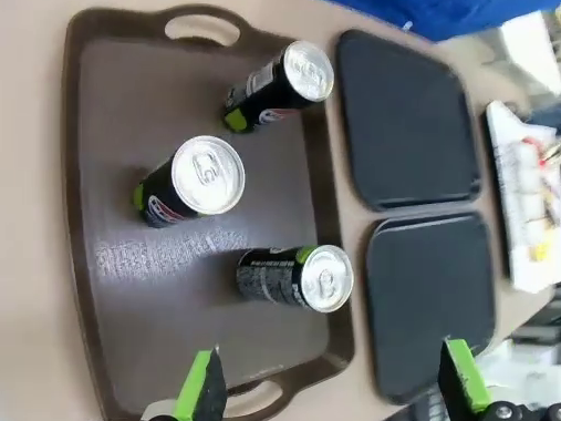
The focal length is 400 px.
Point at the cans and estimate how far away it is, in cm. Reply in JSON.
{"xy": [207, 176], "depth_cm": 25.4}
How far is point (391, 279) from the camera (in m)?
0.534
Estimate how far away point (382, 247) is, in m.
0.527
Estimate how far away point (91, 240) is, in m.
0.305
